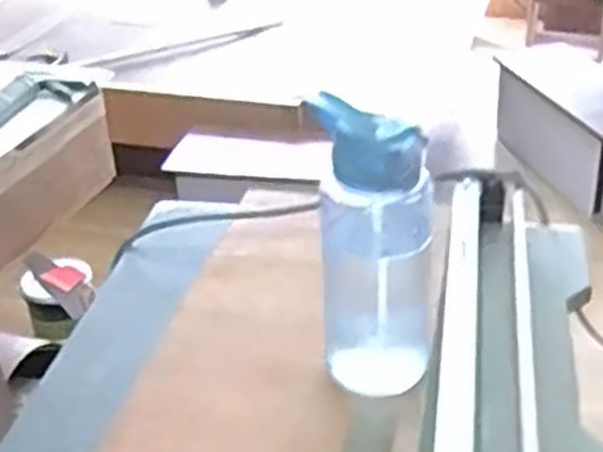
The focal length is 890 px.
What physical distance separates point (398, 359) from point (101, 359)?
1.135ft

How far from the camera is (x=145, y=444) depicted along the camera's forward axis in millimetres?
848

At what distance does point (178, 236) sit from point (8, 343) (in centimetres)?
68.3

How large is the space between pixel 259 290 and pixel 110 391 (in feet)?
0.631

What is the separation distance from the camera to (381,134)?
0.749 m

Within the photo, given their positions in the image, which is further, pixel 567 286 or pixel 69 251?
pixel 69 251

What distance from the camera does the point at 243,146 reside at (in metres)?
2.436

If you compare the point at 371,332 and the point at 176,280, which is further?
the point at 176,280

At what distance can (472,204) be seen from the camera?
1.102 meters

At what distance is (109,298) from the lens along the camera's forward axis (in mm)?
1097

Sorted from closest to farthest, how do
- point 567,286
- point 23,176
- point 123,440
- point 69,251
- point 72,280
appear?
1. point 123,440
2. point 567,286
3. point 23,176
4. point 72,280
5. point 69,251

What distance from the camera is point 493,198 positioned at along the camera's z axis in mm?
1140

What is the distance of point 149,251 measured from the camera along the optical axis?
3.769ft

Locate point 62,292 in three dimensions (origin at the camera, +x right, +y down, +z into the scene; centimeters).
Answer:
(-58.1, 16.1, 220.2)

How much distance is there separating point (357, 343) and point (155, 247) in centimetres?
35.8

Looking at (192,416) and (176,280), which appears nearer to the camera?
(192,416)

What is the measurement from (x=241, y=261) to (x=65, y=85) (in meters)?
0.836

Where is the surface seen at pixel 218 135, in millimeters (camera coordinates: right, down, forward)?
(-234, -253, 2494)

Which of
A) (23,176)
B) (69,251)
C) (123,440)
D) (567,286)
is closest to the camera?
(123,440)

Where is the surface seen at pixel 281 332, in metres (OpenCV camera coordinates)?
(-0.021, 0.112, 0.940)

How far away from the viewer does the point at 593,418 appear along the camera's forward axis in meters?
1.967

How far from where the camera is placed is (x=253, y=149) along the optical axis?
7.884 feet

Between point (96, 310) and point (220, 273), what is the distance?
15.3 centimetres
